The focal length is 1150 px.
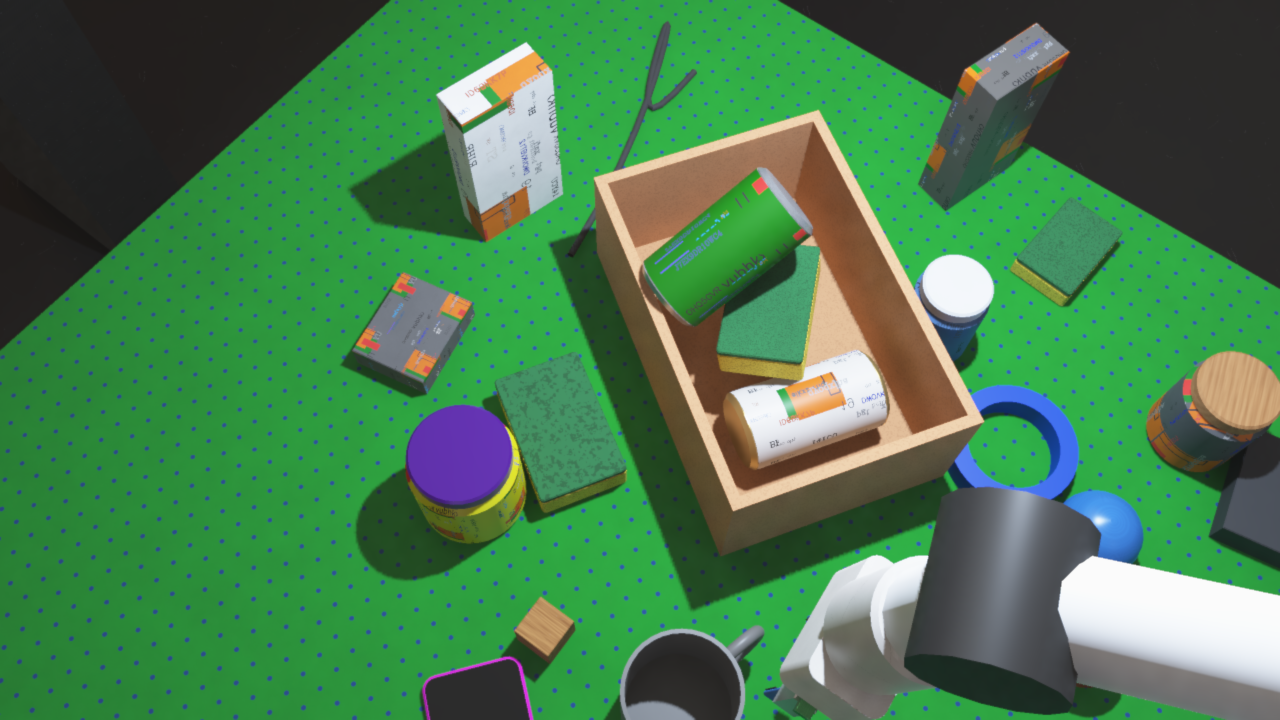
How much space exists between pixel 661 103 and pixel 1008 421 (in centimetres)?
43.8

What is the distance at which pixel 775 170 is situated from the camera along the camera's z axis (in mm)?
1009

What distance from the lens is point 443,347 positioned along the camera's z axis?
3.188 feet

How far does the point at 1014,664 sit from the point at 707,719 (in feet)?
1.411

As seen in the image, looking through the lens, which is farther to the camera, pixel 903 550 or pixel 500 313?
pixel 500 313

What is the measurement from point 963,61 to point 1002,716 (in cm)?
167.1

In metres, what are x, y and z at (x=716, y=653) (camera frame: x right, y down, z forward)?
(0.056, 0.214, 0.835)

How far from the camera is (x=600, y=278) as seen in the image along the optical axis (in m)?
1.031

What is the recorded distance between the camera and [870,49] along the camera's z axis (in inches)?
89.39

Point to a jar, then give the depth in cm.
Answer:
(955, 299), 91.7 cm

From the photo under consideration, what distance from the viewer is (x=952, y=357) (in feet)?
3.218

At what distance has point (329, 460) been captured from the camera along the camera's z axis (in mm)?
954

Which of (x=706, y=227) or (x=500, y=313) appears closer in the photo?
(x=706, y=227)

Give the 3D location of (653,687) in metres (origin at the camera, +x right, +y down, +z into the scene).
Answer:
(0.010, 0.250, 0.876)

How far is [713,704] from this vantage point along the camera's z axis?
2.857ft

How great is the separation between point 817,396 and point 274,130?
1.901 feet

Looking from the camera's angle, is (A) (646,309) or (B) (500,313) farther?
(B) (500,313)

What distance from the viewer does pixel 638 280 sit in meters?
0.893
